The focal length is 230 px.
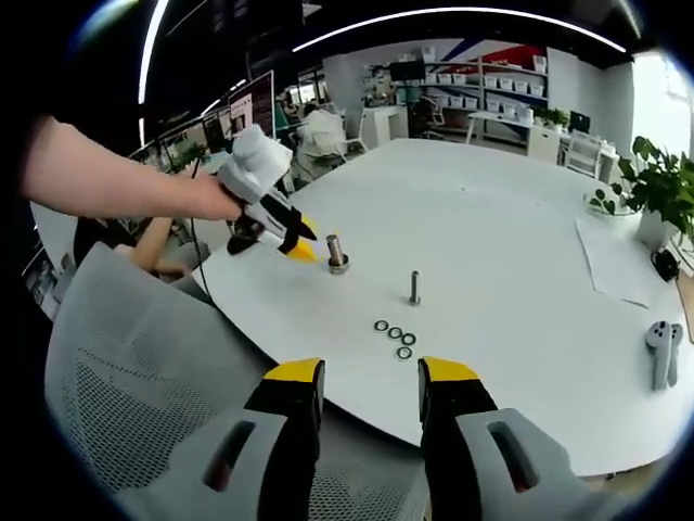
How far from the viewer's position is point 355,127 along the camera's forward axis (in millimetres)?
2556

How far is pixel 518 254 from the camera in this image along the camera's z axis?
0.353m

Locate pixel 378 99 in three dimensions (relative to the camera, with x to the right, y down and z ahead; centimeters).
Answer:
(47.4, -378.6, 446.0)

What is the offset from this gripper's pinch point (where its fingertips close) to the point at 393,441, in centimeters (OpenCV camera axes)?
(2.5, 14.0, 5.8)

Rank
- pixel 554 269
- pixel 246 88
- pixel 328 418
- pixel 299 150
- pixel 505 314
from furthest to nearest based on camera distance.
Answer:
1. pixel 299 150
2. pixel 246 88
3. pixel 554 269
4. pixel 505 314
5. pixel 328 418

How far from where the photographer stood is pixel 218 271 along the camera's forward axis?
1.493 ft

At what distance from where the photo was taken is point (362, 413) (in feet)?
0.701

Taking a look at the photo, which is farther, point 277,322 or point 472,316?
point 277,322

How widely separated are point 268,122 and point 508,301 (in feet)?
2.566

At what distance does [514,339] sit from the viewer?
9.49 inches

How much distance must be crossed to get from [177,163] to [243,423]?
4009mm

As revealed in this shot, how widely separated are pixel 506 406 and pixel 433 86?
6335 mm

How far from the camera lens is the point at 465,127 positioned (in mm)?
4279

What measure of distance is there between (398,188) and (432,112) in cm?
483.9

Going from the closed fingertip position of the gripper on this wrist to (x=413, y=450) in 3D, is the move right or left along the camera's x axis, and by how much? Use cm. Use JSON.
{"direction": "right", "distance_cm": 4.6}

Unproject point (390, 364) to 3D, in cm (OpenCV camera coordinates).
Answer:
(3.9, 12.8, 25.6)

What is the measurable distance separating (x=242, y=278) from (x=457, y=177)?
0.653 meters

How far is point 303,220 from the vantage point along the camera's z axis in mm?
344

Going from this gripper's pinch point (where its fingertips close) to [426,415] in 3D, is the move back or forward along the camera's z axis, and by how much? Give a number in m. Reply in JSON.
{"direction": "back", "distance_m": 0.056}

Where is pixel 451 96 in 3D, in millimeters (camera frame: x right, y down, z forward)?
(2251, -3958, 4182)

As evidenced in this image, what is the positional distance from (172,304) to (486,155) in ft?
3.689

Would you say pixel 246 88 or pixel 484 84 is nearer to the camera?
pixel 246 88

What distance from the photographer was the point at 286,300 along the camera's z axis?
36.3 centimetres

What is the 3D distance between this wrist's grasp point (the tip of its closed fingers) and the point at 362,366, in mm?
153

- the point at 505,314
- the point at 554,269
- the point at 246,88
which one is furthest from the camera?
the point at 246,88

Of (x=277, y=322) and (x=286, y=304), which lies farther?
(x=286, y=304)

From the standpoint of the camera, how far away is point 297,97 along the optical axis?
469.3cm
